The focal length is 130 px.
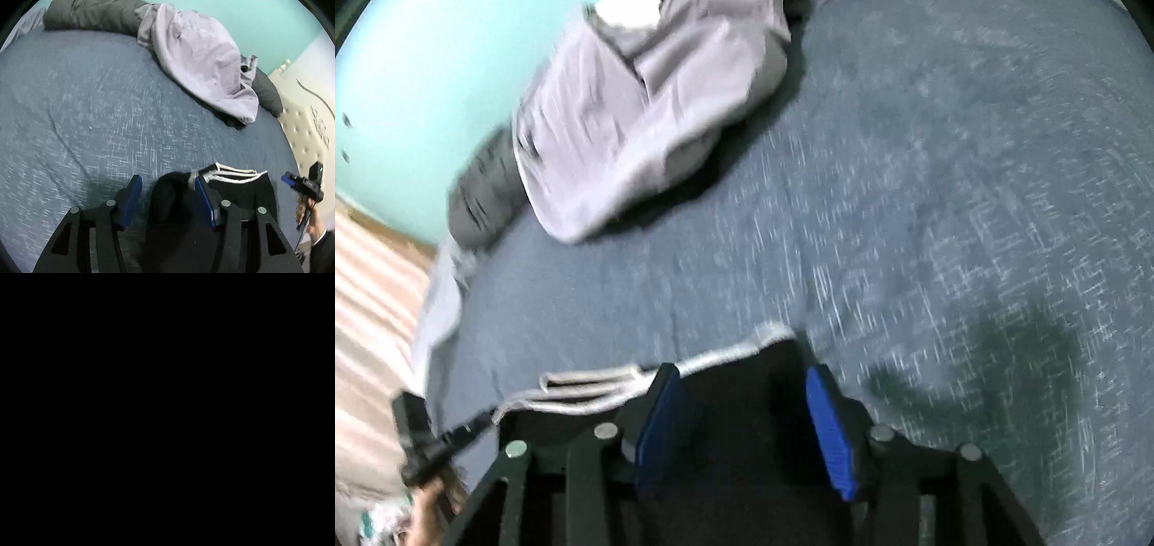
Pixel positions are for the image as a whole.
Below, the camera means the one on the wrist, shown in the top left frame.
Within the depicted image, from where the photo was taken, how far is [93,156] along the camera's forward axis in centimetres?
15.7

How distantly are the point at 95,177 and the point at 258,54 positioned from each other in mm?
1372

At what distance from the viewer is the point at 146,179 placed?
0.594 feet

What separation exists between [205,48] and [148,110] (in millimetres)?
324

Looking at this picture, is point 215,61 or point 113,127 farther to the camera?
point 215,61

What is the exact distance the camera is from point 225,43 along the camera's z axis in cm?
34.2

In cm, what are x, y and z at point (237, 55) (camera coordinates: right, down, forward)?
(26.5, -33.7, 36.1)

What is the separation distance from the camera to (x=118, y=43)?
1.067 ft

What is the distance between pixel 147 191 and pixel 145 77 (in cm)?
26.1

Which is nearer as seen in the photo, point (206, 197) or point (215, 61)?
point (206, 197)

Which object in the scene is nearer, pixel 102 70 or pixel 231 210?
pixel 231 210

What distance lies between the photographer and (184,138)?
256 mm

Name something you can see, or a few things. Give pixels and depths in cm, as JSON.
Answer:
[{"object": "black sweater", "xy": [241, 189], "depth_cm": 25.3}, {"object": "bed", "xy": [94, 109], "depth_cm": 18.9}]

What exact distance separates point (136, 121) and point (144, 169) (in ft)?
0.279

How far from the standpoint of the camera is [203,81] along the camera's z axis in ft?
1.264

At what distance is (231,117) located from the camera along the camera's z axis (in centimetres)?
37.3

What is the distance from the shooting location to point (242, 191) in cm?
25.3

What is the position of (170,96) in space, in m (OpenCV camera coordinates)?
(0.005, -0.113, 0.298)
